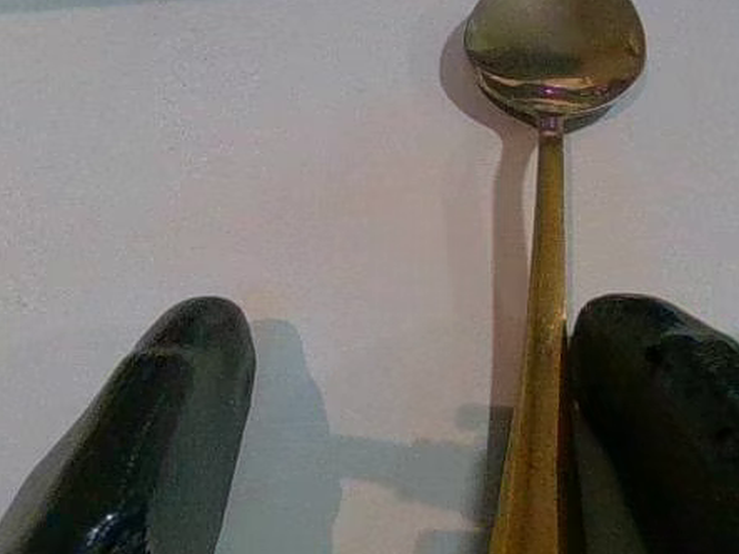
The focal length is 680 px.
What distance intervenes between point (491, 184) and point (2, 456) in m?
0.096

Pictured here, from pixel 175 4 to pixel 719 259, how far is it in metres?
0.139

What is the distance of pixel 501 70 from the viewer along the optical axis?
13.4cm

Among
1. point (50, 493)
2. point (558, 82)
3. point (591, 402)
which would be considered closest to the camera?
point (50, 493)

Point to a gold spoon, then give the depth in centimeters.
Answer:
[542, 219], 11.9 centimeters

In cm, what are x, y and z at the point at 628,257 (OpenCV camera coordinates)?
(4.6, -0.3, 12.1)

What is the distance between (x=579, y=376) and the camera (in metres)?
0.097

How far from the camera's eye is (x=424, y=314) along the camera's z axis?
11.5cm

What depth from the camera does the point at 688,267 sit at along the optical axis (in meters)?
0.120

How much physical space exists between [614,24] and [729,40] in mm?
33

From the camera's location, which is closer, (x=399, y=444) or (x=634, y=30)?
(x=399, y=444)

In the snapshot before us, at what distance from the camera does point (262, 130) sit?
14.2cm

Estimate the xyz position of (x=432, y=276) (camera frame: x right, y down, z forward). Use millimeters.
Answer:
(11, 0, 119)

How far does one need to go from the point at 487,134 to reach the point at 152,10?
0.093 meters

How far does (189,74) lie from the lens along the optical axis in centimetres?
15.4

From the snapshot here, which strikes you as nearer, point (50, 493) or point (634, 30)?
point (50, 493)

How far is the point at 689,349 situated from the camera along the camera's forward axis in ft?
0.248

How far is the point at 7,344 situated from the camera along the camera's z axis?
11.5 centimetres
